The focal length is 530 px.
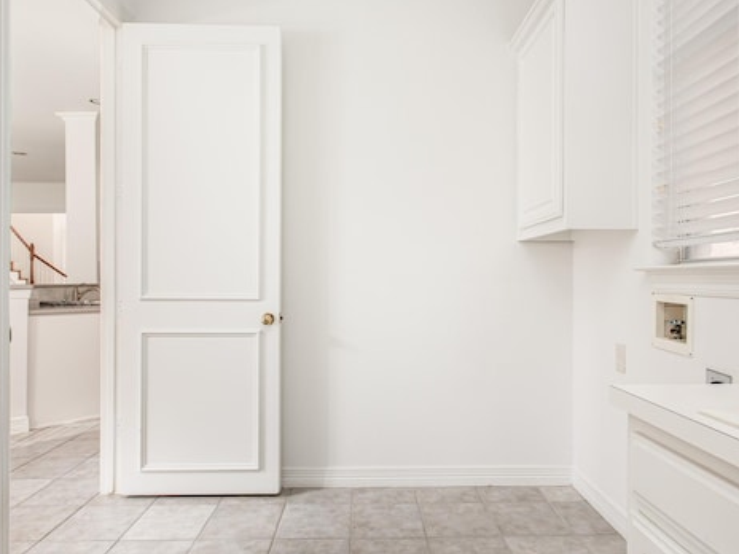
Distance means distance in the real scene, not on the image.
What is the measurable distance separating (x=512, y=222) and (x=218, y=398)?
171 centimetres

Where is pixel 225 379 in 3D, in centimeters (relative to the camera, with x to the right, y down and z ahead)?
(-69, 49, 256)

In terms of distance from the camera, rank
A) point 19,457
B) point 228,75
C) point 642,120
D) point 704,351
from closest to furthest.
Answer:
point 704,351 < point 642,120 < point 228,75 < point 19,457

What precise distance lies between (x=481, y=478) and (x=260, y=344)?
1.32 metres

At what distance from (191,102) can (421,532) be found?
7.23ft

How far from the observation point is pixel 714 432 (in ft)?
2.42

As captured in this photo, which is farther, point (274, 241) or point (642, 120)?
point (274, 241)

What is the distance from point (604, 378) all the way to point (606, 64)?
1335mm

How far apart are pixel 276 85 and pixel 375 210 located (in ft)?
2.51

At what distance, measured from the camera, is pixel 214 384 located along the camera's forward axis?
256cm

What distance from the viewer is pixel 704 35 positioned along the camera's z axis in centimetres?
168

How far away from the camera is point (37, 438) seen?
371 cm

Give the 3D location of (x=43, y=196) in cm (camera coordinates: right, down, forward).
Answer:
(-480, -119, 798)

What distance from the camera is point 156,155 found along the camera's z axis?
256cm

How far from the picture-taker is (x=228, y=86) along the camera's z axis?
8.38 feet

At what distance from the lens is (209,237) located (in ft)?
8.40

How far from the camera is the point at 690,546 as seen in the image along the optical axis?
81 cm

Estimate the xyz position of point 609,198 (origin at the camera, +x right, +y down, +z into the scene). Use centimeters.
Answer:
(94, -31, 205)

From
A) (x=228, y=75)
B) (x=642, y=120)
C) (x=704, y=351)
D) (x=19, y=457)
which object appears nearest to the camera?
(x=704, y=351)

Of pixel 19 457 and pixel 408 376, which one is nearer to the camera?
pixel 408 376

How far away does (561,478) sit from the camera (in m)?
2.70

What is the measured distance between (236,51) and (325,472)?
2.11 m

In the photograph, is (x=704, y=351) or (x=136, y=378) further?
(x=136, y=378)
